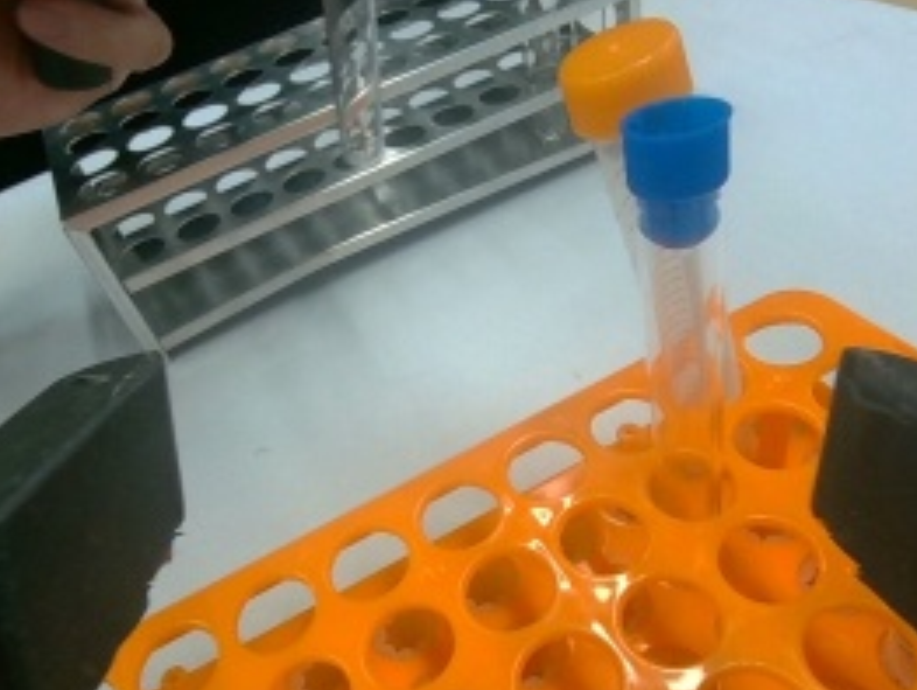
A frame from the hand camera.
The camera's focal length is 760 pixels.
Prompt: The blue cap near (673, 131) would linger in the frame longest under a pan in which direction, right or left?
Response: right

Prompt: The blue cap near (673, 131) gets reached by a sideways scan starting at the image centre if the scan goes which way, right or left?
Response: right

